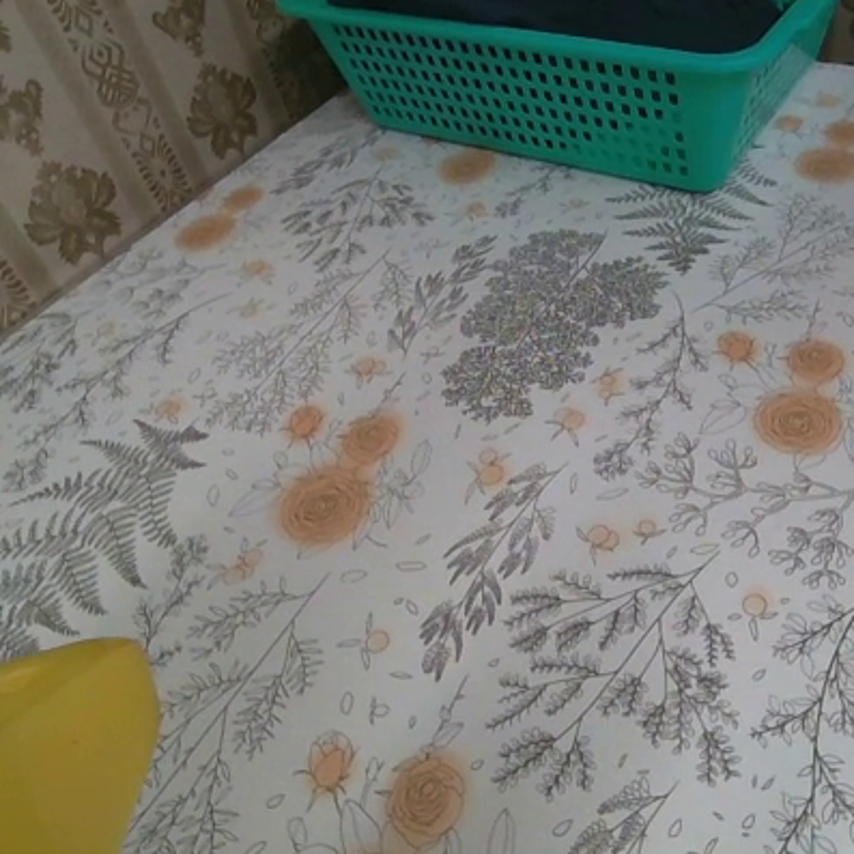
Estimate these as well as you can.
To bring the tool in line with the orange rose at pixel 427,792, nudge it left.
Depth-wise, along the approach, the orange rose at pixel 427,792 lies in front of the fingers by 124 mm.
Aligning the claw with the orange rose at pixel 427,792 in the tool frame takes 45 mm left and 186 mm down.
